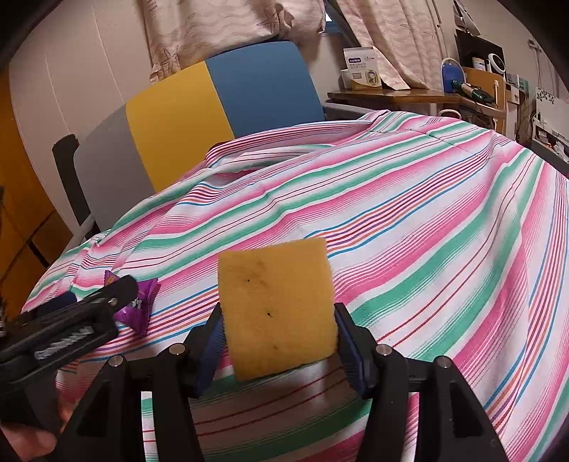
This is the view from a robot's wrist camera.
If the camera faces along -z, as in OpenGL, which would have the smaller z coordinate, the yellow sponge or the packet at <139, 306>? -> the packet
Which side of the packet at <139, 306>, right or left from the camera's view, is farther from the yellow sponge for a hand to reach in? -> left
To grab the yellow sponge from the side while staying clear of the packet at <139, 306>, approach from its left or right side, camera's view? -> right
Starting at the camera, which would the arm touch after the longer straight move, the packet at <139, 306> or the yellow sponge? -> the packet
